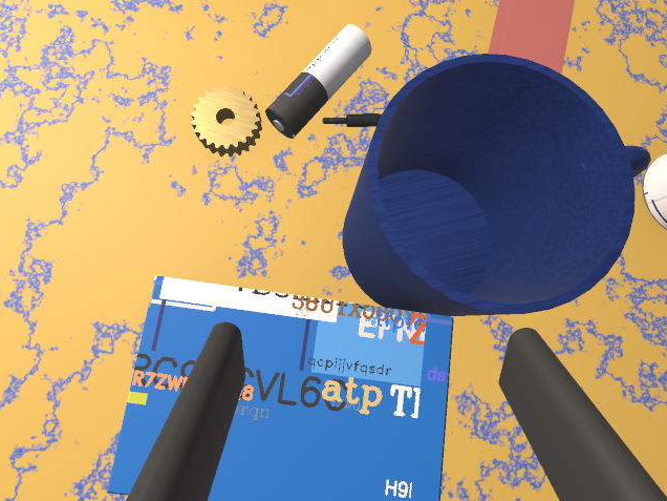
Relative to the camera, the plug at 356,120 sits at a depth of 22.1 centimeters.
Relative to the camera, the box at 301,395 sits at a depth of 13.3 centimeters.
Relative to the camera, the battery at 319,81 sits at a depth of 20.9 centimeters.
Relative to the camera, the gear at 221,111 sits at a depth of 21.5 centimeters.
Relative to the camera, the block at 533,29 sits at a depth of 21.5 centimeters.
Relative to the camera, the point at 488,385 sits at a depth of 20.5 centimeters.
